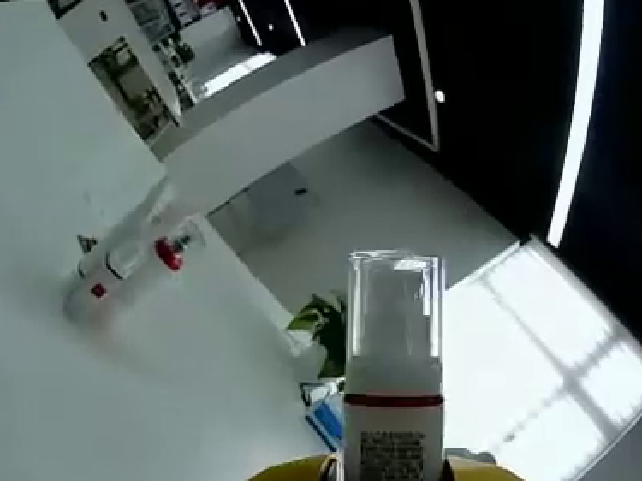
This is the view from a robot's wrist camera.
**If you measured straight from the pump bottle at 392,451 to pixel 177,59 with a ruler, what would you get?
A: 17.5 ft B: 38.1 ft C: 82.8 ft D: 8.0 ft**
A

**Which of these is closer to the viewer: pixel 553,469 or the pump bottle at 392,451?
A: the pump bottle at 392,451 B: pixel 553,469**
A

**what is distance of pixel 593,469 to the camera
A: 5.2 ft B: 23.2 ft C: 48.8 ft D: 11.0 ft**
A

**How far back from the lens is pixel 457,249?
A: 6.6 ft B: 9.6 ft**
B

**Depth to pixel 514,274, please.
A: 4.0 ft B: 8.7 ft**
B

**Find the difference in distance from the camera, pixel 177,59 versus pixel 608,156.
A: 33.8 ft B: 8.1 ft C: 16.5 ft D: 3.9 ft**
B

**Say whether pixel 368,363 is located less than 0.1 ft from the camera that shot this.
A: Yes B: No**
B

